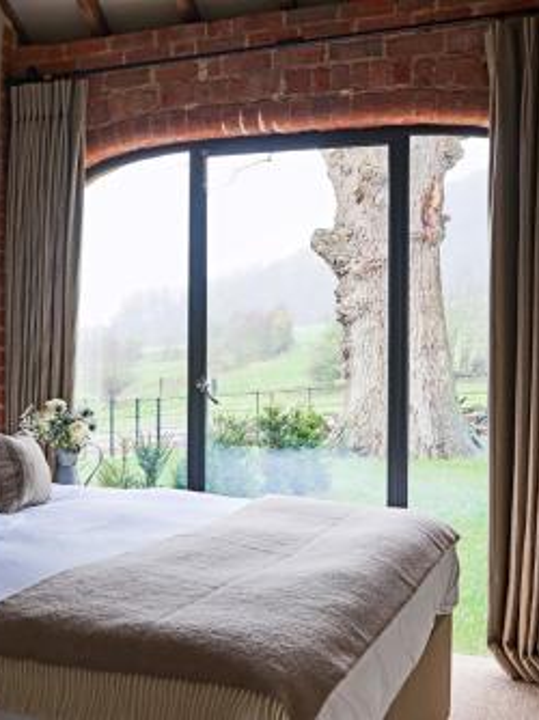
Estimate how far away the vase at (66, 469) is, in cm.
468.4
